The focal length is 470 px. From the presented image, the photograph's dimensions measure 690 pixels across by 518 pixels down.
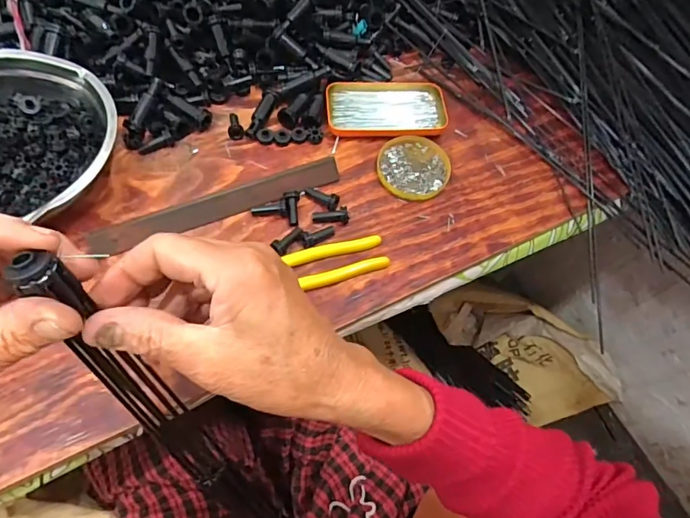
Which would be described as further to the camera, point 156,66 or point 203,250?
point 156,66

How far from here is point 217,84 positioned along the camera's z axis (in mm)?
558

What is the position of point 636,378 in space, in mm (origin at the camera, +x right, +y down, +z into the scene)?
(656, 269, 1049)

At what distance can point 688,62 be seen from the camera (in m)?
0.541

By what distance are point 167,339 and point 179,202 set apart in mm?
317

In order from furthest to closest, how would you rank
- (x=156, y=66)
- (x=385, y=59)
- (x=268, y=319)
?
1. (x=385, y=59)
2. (x=156, y=66)
3. (x=268, y=319)

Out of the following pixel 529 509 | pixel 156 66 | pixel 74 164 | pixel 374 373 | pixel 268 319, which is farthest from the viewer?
pixel 156 66

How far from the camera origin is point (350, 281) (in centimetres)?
47.5

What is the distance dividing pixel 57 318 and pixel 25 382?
11.41 inches

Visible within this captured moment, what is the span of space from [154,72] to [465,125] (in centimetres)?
38.2

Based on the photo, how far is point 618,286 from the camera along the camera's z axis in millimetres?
1017

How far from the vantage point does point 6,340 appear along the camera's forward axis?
193 millimetres

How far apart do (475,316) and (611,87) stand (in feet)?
2.470

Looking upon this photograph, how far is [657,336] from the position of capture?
0.962m

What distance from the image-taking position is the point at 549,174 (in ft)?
1.843

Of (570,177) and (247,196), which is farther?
(570,177)

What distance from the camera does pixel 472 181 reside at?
552 millimetres

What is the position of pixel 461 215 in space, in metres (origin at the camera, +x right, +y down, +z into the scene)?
(0.132, -0.049, 0.528)

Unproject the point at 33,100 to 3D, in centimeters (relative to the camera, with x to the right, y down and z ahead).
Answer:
(-32.3, -16.4, 48.4)

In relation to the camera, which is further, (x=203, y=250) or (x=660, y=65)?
(x=660, y=65)

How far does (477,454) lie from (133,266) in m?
0.208

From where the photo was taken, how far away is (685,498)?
1.074m

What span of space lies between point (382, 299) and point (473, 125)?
0.904ft
